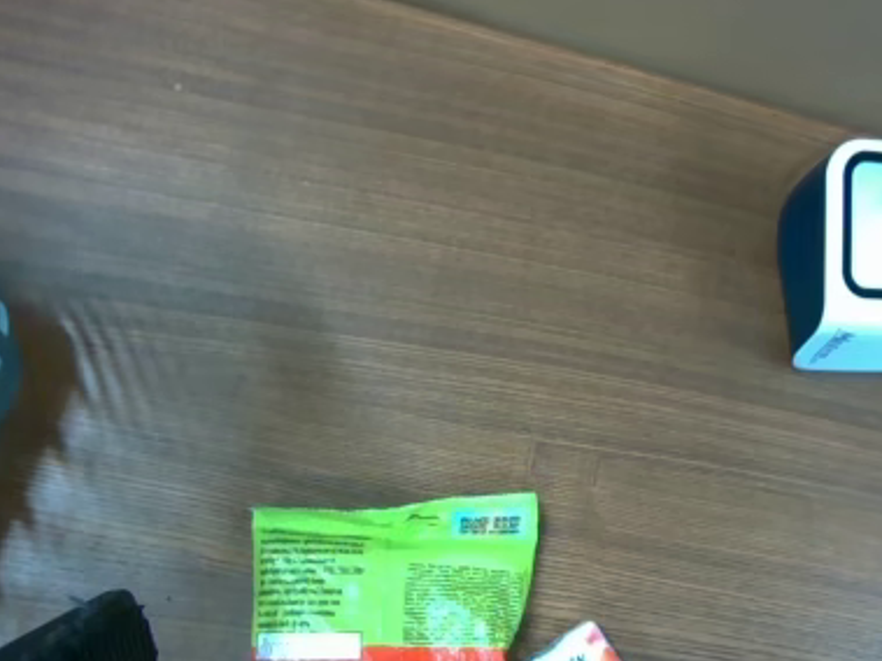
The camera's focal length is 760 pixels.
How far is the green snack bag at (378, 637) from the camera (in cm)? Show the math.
Physical size ≈ 12.0 cm
Endpoints: (252, 637), (510, 637)
Size in pixels = 510 - 252 = 258 px
Distance = focal length * physical size / size in pixels = 760 * 12.0 / 258 = 35.3 cm
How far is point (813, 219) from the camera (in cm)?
44.5
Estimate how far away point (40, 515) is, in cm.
36.8
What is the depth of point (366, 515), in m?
0.37
